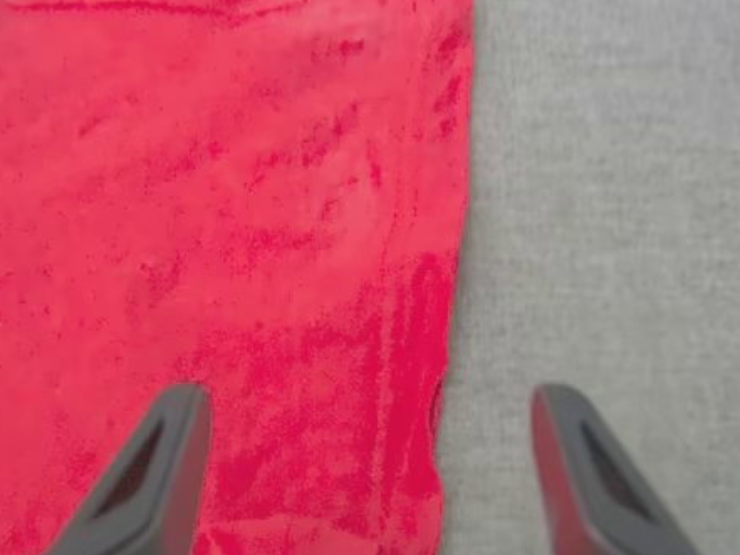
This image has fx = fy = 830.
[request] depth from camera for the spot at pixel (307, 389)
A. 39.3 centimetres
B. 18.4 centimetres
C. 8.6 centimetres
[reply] B
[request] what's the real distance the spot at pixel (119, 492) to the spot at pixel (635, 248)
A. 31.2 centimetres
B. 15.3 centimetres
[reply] B
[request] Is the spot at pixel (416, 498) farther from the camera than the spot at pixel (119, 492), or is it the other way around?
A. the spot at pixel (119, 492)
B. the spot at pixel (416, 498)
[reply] B
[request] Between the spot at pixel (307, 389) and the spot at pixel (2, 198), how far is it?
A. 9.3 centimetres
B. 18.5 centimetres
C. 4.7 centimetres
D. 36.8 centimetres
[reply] A
